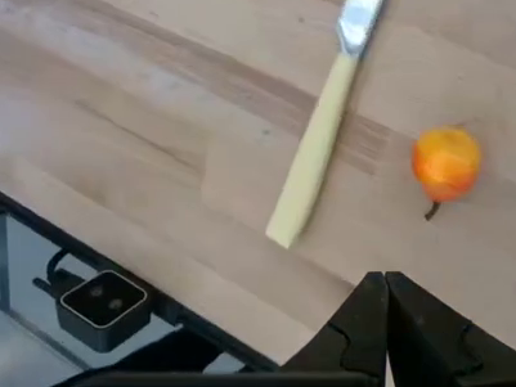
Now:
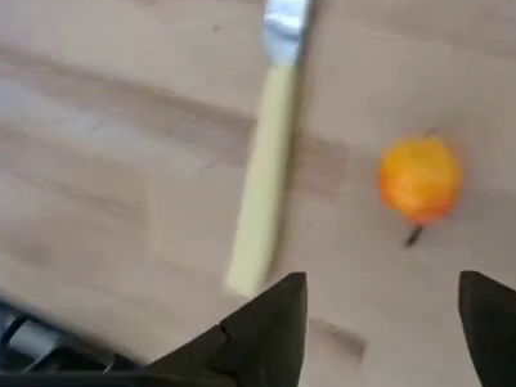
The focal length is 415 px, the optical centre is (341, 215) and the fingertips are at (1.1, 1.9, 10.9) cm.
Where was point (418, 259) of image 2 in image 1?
[433, 230]
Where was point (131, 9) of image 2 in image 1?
out of view
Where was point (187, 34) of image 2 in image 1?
[272, 20]
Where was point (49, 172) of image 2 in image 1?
[123, 120]
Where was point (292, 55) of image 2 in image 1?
[357, 50]
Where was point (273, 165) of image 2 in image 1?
[324, 138]
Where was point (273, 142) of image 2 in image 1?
[329, 117]
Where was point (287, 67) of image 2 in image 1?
[352, 59]
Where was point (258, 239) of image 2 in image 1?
[300, 198]
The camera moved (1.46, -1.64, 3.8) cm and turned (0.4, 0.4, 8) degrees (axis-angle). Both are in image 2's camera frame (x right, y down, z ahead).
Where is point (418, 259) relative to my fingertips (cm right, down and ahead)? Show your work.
Same point in image 1: (433, 230)
Lens distortion: small
Without the rotation = (433, 230) rotated by (-0.4, -0.4, -8) degrees = (431, 220)
Shift in y = 220 - 259 = -39 px
Pixels from centre = 220 - 215 = 5 px
Depth = (focal length · move down - pixels from centre · move ahead) / shift = (415 · (-1.64) - 5 · 3.8) / (-39) = (-680.6 - 19) / (-39) = -699.6 / (-39) = 17.9 cm
Right of the camera = (x - centre x) · depth / focal length = (418 - 341) · 17.9 / 415 = 3.3 cm
Down from the camera = (y - centre y) · depth / focal length = (259 - 215) · 17.9 / 415 = 1.9 cm
From the fingertips = (right, down, depth) - fingertips = (3.3, 1.9, 17.9) - (1.1, 1.9, 10.9) = (2.2, 0.0, 7.0) cm
Would closing now pinch that exact spot? no
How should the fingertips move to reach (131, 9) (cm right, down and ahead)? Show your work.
Same point in image 1: out of view, so can't triangulate
Depth by eye ≈ 18.2 cm
Right of the camera = (x - centre x) · depth / focal length = (131 - 341) · 18.2 / 415 = -9.2 cm
Down from the camera = (y - centre y) · depth / focal length = (9 - 215) · 18.2 / 415 = -9.0 cm
From the fingertips = (right, down, depth) - fingertips = (-9.2, -9.0, 18.2) - (1.1, 1.9, 10.9) = (-10.3, -10.9, 7.3) cm
Would closing now pinch that exact spot? no
